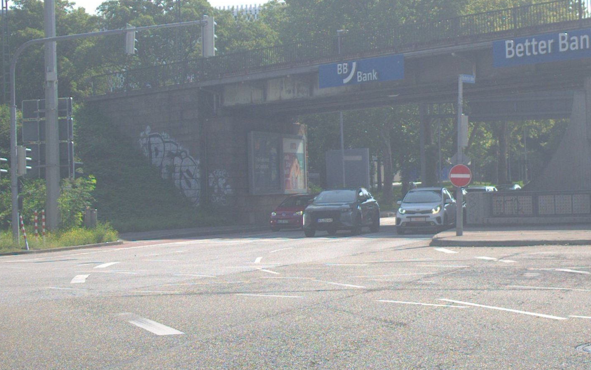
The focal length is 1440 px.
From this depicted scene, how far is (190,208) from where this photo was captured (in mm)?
63568

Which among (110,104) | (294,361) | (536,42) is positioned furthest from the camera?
(110,104)

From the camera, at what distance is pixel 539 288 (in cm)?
1865

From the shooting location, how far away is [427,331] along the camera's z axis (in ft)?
41.5

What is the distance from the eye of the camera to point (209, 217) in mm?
61190

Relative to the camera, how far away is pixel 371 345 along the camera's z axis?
1169 cm

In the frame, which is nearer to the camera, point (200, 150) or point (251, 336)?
point (251, 336)

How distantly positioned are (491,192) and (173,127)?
960 inches

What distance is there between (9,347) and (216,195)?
5165 cm

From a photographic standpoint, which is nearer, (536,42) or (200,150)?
(536,42)

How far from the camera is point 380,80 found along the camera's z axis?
178 feet

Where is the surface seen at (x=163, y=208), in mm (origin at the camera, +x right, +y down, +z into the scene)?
(-5802, 1005, 63275)

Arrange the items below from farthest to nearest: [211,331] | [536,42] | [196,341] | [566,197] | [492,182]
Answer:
[536,42] > [566,197] > [492,182] > [211,331] > [196,341]

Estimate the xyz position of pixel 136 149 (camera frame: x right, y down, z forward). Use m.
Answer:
(-7.46, -1.66, 67.50)

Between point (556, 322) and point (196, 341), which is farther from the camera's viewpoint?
point (556, 322)

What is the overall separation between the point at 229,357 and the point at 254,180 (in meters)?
51.8

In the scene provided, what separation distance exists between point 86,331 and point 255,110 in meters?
52.8

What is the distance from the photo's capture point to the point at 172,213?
206 feet

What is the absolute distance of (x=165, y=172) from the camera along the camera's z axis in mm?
66399

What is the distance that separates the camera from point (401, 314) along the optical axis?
47.7 ft

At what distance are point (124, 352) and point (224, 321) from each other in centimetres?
245

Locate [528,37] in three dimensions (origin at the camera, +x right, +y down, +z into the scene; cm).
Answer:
(785, -492, 4824)

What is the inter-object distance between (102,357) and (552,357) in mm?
3508
